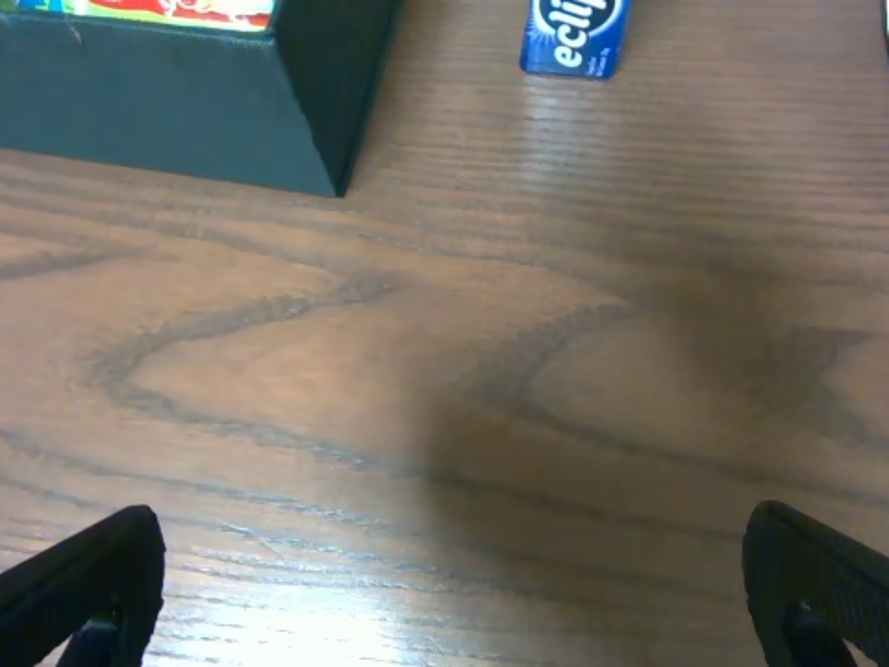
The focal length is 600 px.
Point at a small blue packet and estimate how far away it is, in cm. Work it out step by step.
Location: (575, 30)
Opposite edges: (527, 32), (623, 40)
Apparent size = √((623 - 527)² + (40 - 32)²) = 96 px
Real size ≈ 3.6 cm
Distance from the camera = focal length · real size / apparent size = 600 · 3.6 / 96 = 22.5 cm
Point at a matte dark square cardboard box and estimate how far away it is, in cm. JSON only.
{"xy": [225, 104], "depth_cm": 18.9}
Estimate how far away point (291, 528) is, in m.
0.190
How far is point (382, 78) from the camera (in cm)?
24.7
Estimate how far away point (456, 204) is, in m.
0.225
